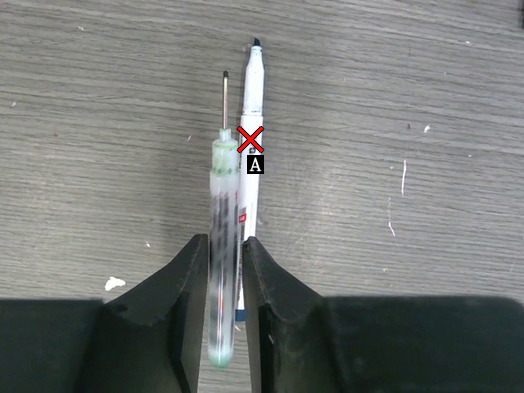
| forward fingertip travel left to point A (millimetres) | 39 |
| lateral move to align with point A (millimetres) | right 12 |
